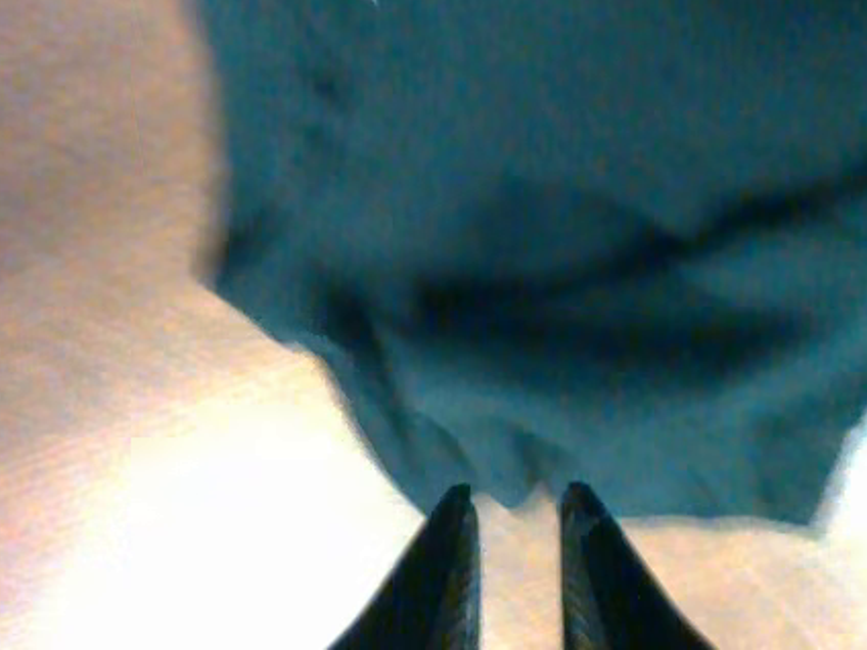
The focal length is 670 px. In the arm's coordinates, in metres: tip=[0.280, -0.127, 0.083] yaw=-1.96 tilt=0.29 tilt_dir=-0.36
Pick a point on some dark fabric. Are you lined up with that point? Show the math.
Dark fabric: pixel (639, 166)
Spot straight below the gripper: (525, 348)
Offset right in the picture ~ 0.030 m
Offset up in the picture ~ 0.051 m
Picture right, in the arm's axes = (cos(yaw), sin(yaw)) = (cos(-1.96), sin(-1.96)) = (-0.379, -0.925)
Picture up, in the arm's axes = (-sin(yaw), cos(yaw)) = (0.925, -0.379)
Move = offset right * picture right + offset up * picture up = 0.030 * (-0.379, -0.925) + 0.051 * (0.925, -0.379) = (0.036, -0.047) m
Goal = tip + move = (0.280, -0.127) + (0.036, -0.047) = (0.316, -0.174) m
Length of the move = sqrt(0.036**2 + (-0.047)**2) = 0.059 m
Lined up (within 0.02 m)? 0.059 >= 0.02, so no
